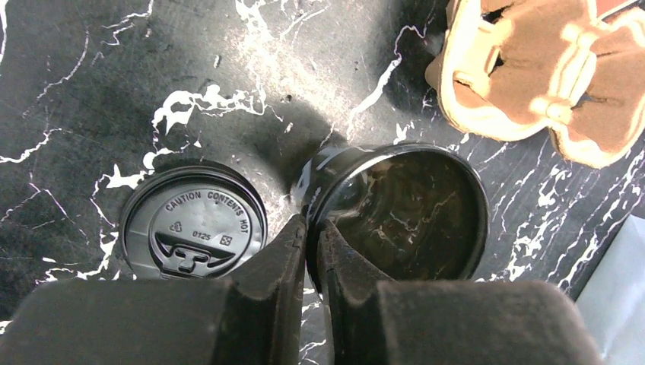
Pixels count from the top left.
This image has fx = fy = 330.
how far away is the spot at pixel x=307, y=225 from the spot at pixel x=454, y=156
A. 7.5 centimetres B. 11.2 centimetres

A.

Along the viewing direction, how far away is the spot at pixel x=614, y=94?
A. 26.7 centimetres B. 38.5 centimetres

A.

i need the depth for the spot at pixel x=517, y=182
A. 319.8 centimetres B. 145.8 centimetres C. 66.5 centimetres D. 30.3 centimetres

D.

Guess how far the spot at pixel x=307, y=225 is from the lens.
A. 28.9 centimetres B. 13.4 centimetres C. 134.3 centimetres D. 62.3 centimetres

B.

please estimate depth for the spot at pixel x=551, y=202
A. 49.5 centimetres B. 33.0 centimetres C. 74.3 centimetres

B.

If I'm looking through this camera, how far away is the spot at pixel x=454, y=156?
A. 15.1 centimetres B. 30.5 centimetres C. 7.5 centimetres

A.

